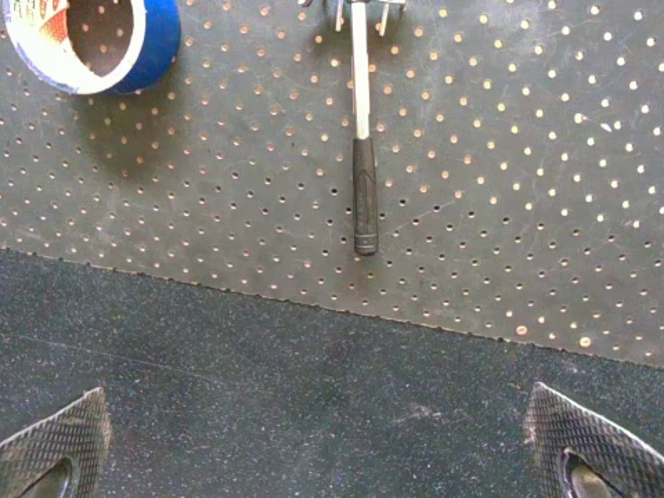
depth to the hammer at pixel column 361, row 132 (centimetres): 30.2
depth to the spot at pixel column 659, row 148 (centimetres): 30.0
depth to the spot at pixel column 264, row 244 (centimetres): 36.5
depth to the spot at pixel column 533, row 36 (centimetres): 28.3
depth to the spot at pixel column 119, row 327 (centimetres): 33.1
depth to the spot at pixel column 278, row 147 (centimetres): 33.2
